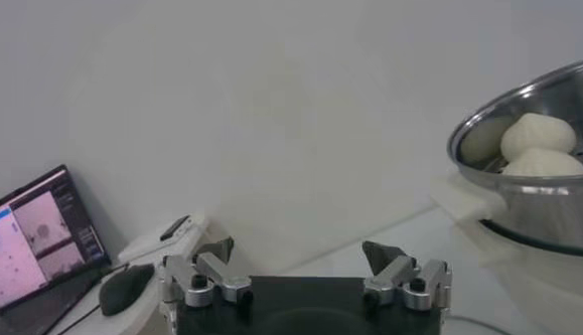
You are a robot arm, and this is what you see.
The distance between the lens and the surface at (356, 74) is 636 mm.
The distance from the surface at (408, 76) to the surface at (6, 56) is 821 mm.
distance from the surface at (356, 74) to the surface at (521, 302) is roughly 440 mm
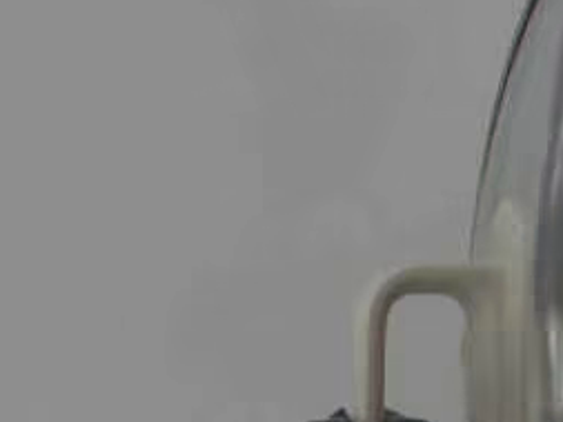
The distance between the lens and the surface at (107, 145) is 534 mm.
The distance from the surface at (392, 380) to the surface at (92, 305) is 221 mm.
distance from the surface at (321, 289) to the surface at (107, 145) is roughly 183 mm
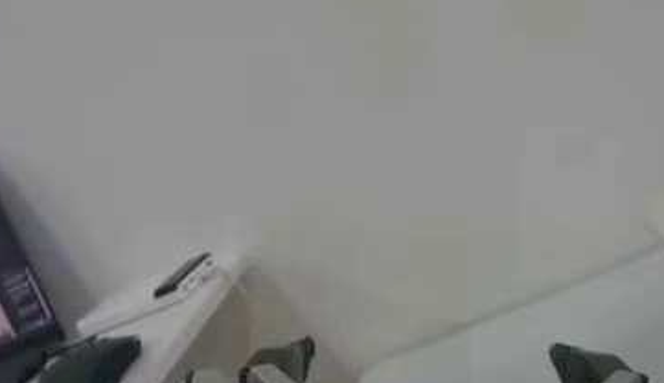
The distance between the lens and the surface at (148, 339) is 618 mm.
The distance from the surface at (284, 247) to the surface at (148, 339) is 195 mm.
distance from the surface at (166, 369) to the surface at (13, 72) is roughly 414 mm
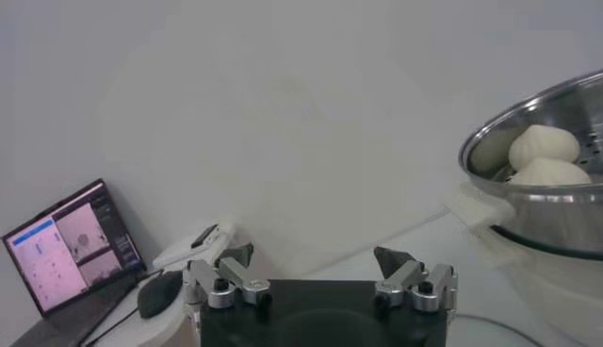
The distance between the lens and the surface at (147, 184) is 742 mm.
The distance from the surface at (187, 127) to the surface at (559, 33) is 763 mm.
distance from the surface at (90, 120) to the surface at (322, 35) is roughly 558 mm
